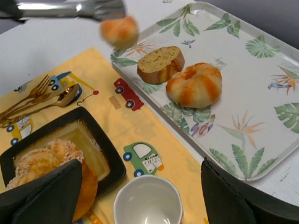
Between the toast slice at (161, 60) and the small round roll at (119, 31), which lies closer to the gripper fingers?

the small round roll

